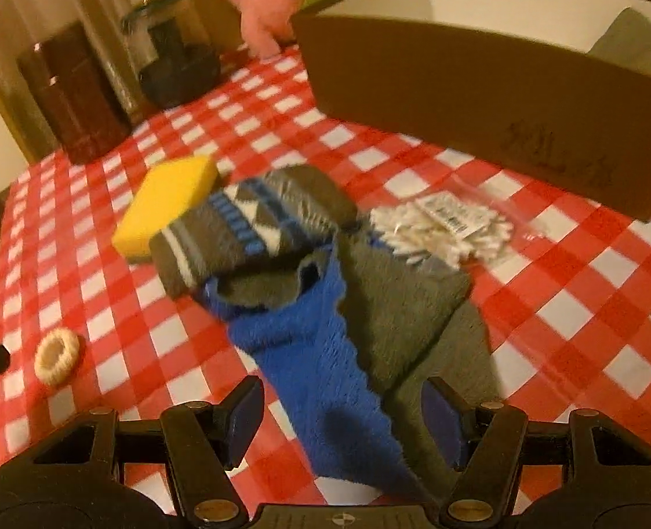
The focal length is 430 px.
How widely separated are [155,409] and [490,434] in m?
0.241

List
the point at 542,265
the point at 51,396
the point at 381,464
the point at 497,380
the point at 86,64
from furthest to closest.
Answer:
the point at 86,64 → the point at 51,396 → the point at 542,265 → the point at 497,380 → the point at 381,464

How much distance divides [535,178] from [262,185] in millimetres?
212

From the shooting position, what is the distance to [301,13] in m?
0.365

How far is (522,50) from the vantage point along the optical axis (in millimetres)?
236

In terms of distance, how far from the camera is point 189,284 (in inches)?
10.05

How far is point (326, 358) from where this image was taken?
208mm

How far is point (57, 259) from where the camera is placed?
403mm

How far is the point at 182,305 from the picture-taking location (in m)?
0.315

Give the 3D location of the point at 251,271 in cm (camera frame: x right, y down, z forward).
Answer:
(-4.8, 0.4, 27.5)

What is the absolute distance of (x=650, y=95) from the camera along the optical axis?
0.190m

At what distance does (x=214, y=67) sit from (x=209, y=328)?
433 mm

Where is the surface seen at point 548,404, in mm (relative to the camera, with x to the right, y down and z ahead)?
(119, 74, 201)

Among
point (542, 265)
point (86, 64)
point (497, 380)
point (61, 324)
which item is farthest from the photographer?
point (86, 64)

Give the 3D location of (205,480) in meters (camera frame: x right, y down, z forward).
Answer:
(-0.021, 0.036, 0.064)

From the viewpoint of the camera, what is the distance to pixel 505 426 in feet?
0.264

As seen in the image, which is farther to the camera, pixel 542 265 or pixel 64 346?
pixel 64 346

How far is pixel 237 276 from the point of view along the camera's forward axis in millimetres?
272

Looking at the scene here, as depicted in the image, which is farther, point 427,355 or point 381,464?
point 427,355

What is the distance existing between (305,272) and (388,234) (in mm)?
60

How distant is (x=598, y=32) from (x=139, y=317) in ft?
1.771

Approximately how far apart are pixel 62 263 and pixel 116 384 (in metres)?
0.191

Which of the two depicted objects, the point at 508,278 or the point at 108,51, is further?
the point at 108,51
